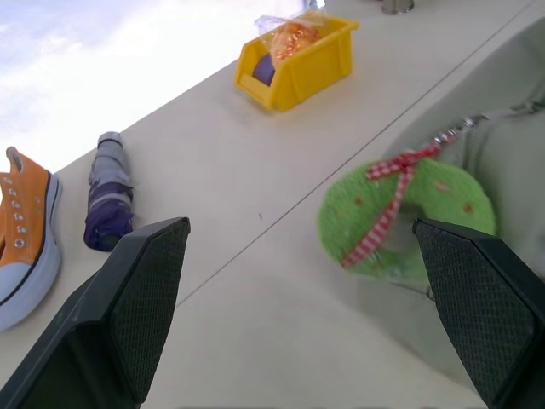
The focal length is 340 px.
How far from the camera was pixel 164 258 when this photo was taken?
0.270ft

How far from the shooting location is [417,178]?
0.560 feet

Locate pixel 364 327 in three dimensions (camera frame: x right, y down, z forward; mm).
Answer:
(72, 97, 266)

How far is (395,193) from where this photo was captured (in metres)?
0.174

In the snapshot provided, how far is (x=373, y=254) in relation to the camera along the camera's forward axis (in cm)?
18.1

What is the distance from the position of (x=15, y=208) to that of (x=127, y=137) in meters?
0.216

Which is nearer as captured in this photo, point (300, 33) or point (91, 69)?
point (300, 33)

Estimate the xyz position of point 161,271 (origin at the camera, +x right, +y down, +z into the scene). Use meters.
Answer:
(-0.026, 0.016, 0.080)

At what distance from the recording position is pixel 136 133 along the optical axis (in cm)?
56.9

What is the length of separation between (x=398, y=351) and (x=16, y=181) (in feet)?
1.555

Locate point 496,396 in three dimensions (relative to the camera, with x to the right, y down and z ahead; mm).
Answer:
(44, 38, 66)

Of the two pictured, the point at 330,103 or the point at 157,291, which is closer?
the point at 157,291

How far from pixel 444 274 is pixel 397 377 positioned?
18.6 centimetres

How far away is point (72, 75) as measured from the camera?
66.3 cm

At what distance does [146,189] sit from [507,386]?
18.02 inches

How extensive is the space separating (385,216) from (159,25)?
2.431 feet

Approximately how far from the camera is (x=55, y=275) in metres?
0.384

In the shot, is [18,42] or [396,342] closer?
[396,342]

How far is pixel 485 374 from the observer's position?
69 millimetres

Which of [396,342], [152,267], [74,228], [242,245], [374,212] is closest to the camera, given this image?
[152,267]

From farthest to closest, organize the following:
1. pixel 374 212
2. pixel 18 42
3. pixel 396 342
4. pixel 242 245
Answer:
pixel 18 42, pixel 242 245, pixel 396 342, pixel 374 212

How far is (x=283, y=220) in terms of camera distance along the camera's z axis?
0.365 meters

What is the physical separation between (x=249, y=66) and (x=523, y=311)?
1.751ft
